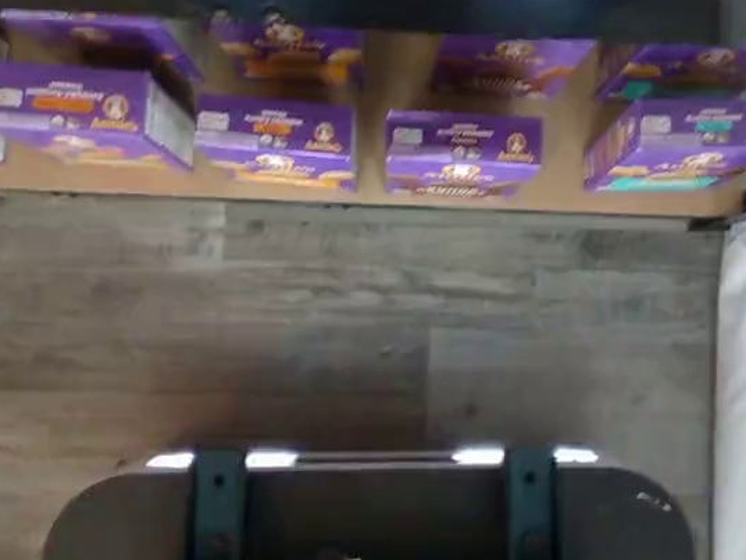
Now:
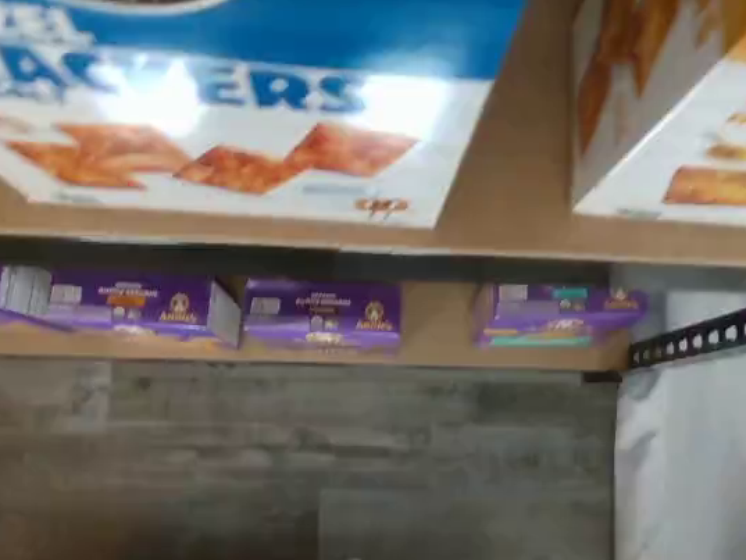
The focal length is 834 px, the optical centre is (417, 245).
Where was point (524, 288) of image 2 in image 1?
[667, 120]
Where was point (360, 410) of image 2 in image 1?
[467, 255]
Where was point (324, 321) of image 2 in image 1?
[466, 152]
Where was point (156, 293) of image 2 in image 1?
[301, 122]
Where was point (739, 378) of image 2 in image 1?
out of view
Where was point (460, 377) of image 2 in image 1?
[565, 224]
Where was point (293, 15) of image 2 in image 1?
out of view
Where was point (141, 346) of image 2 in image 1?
[257, 187]
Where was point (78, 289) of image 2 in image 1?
[225, 117]
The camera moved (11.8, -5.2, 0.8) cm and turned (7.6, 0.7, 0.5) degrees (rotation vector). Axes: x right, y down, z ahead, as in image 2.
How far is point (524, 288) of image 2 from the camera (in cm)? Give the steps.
Match in image 1: (667, 120)
Lens distortion: small
Without the rotation = (667, 120) rotated by (-7.6, -0.7, -0.5) degrees = (653, 230)
Shift in x = 653 - 524 = 129 px
Pixels from centre = 653 - 417 = 236 px
Depth = (focal length * move right - pixels from centre * move ahead) / shift = (834 * 11.8 - 236 * 0.8) / 129 = (9841.2 - 188.8) / 129 = 9652.4 / 129 = 74.8 cm
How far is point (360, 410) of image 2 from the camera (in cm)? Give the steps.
Match in image 1: (467, 255)
Lens distortion: small
Without the rotation = (467, 255) rotated by (-7.6, -0.7, -0.5) degrees = (458, 366)
Shift in x = 458 - 360 = 98 px
Pixels from centre = 458 - 417 = 41 px
Depth = (focal length * move right - pixels from centre * move ahead) / shift = (834 * 11.8 - 41 * 0.8) / 98 = (9841.2 - 32.8) / 98 = 9808.4 / 98 = 100.1 cm
